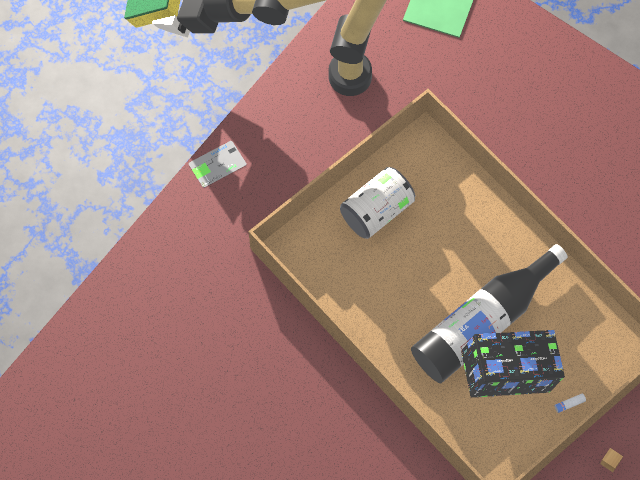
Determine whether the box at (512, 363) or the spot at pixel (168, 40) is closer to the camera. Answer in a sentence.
The box at (512, 363) is closer.

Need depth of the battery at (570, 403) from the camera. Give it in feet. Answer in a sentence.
It's about 10.0 feet away.

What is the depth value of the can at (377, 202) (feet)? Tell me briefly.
Looks like 10.2 feet.

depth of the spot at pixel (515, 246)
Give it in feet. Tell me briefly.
About 10.4 feet.

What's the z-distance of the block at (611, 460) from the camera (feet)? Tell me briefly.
Roughly 9.8 feet.

